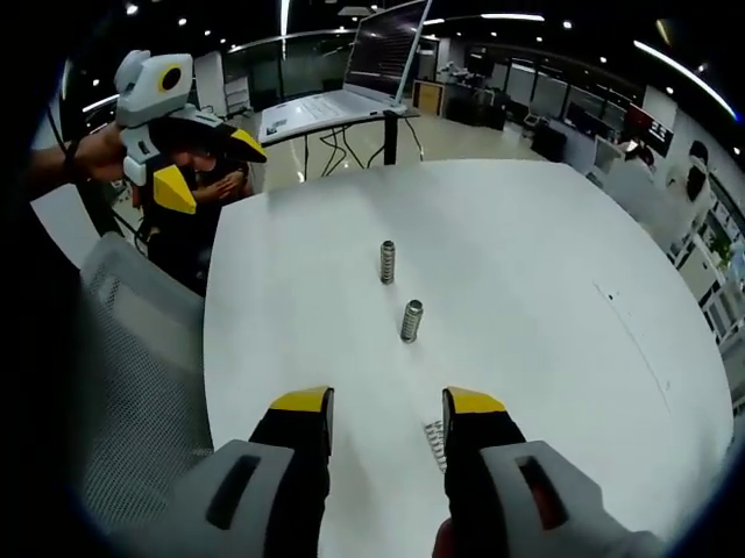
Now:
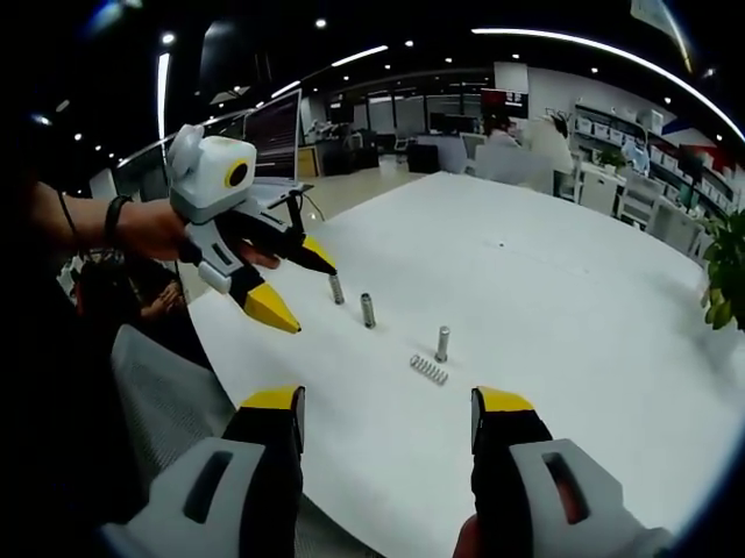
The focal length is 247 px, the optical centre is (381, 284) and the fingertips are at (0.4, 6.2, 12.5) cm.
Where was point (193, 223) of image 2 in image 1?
[128, 128]
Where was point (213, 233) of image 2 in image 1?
[144, 134]
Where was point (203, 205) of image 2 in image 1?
[135, 109]
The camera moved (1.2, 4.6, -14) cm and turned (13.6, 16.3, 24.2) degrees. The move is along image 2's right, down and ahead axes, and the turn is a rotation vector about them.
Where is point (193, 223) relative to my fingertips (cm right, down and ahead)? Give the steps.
In image 1: (128, 128)
Lens distortion: too large to triangulate
Depth ≈ 16.0 cm
Right of the camera ≈ -15.9 cm
Down from the camera ≈ -5.1 cm
From the fingertips = (right, down, depth) - fingertips = (-15.9, -5.1, 16.0) - (0.4, 6.2, 12.5) = (-16.3, -11.3, 3.5) cm
Between the fingers? no
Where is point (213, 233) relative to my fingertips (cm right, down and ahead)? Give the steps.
In image 1: (144, 134)
Lens distortion: too large to triangulate
Depth ≈ 17.2 cm
Right of the camera ≈ -14.4 cm
Down from the camera ≈ -4.4 cm
From the fingertips = (right, down, depth) - fingertips = (-14.4, -4.4, 17.2) - (0.4, 6.2, 12.5) = (-14.8, -10.6, 4.7) cm
Between the fingers? no
